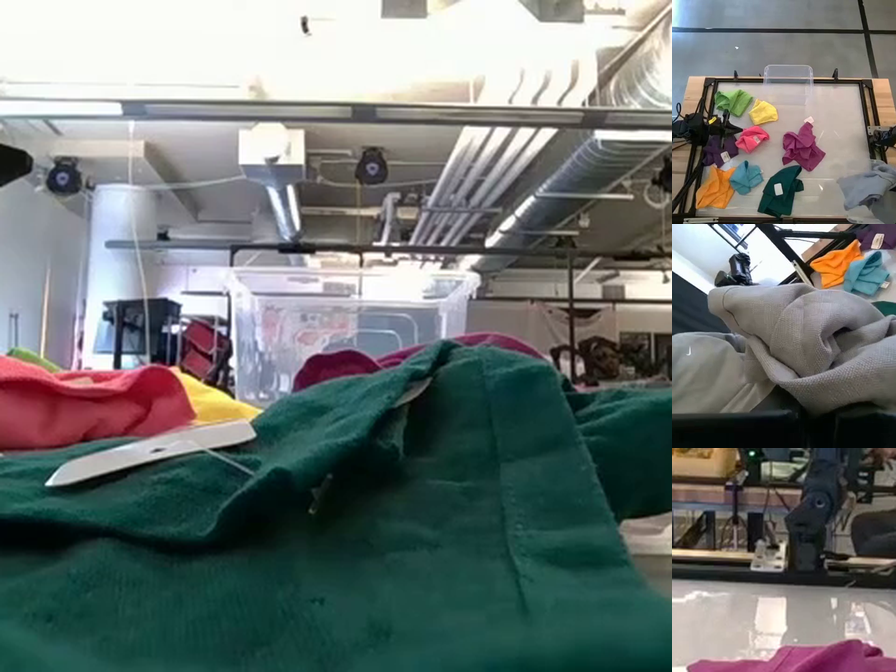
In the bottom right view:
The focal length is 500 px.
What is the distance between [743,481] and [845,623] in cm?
122.8

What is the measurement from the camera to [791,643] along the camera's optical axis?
556 millimetres

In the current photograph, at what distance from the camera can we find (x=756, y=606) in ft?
2.170

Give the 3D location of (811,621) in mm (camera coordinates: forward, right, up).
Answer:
(618, 35, -77)

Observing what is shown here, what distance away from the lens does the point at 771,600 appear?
690 millimetres

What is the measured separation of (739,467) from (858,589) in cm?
117.6

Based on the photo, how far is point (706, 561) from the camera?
83.0cm

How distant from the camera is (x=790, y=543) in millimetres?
767

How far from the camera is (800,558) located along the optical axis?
2.513 feet

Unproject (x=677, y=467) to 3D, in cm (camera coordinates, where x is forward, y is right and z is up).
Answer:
(183.0, -36.7, 31.5)

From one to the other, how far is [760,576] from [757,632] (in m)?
0.189

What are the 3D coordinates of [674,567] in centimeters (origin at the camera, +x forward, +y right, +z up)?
(77.2, -16.4, -1.4)

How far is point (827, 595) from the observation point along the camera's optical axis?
711 millimetres

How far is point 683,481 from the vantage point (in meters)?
1.834

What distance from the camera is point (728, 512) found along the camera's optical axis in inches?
69.29
